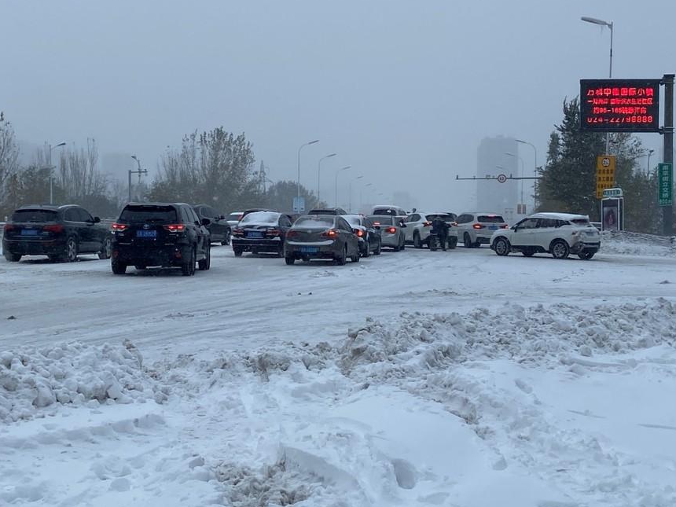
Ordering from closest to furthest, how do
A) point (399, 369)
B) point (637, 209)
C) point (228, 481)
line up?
point (228, 481)
point (399, 369)
point (637, 209)

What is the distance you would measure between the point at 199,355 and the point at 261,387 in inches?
76.1

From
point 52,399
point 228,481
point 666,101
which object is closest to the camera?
point 228,481

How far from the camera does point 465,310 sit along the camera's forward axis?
13700 millimetres

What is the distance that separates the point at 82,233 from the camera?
26.6 meters

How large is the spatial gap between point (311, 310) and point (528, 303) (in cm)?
387

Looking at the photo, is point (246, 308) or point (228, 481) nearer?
point (228, 481)

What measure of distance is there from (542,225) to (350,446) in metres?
29.5

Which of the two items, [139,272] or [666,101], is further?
[666,101]

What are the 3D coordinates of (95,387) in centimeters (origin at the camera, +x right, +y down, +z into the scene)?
(-188, 104, 672)

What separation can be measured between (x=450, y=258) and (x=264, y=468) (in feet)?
90.8

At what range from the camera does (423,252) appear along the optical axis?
3746cm

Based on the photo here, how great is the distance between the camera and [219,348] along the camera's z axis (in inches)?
387

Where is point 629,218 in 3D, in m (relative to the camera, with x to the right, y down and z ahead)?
(25.26, -3.07, 76.41)

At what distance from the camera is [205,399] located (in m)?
7.18

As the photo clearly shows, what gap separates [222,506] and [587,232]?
3003cm

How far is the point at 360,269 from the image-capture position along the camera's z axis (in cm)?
2466

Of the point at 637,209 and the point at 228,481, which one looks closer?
the point at 228,481

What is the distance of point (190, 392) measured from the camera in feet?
24.2

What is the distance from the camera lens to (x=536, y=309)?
11040mm

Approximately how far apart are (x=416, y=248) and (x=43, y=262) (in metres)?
20.3

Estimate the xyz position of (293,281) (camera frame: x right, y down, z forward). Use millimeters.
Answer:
(-1022, 633, 20015)

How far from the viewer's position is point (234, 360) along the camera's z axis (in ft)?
26.8
